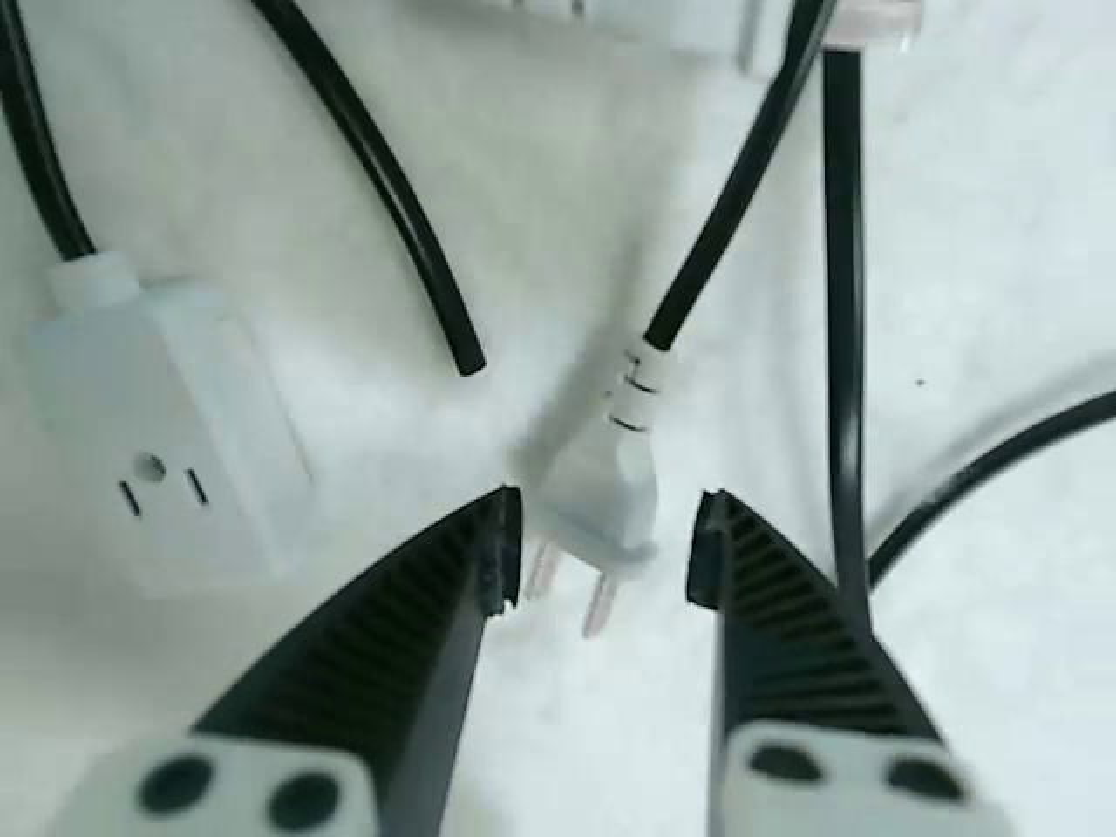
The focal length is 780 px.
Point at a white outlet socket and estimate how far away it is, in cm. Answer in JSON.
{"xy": [166, 438], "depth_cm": 12.0}
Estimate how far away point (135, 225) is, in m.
0.122
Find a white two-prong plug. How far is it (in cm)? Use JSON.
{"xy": [602, 510], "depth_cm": 13.7}
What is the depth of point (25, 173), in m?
0.115
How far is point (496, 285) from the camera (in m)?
0.126
